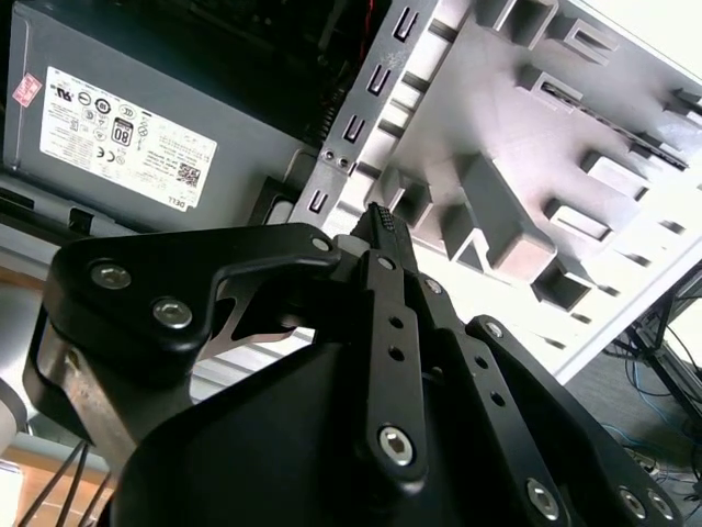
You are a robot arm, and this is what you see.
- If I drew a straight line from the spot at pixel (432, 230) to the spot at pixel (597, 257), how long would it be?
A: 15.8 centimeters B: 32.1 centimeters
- A: 15.8 centimeters
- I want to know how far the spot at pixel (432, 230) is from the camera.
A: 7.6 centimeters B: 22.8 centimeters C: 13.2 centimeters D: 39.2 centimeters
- D: 39.2 centimeters
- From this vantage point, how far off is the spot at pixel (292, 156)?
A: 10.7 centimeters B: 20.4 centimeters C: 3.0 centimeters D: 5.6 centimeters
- B: 20.4 centimeters
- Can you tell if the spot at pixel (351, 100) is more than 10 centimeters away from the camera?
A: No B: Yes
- B: Yes
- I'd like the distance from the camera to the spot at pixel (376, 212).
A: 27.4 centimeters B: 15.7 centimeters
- B: 15.7 centimeters
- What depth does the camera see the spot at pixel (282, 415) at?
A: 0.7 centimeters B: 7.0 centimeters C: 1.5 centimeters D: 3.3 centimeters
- B: 7.0 centimeters
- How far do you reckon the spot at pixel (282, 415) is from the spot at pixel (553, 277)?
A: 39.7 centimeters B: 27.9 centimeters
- A: 39.7 centimeters
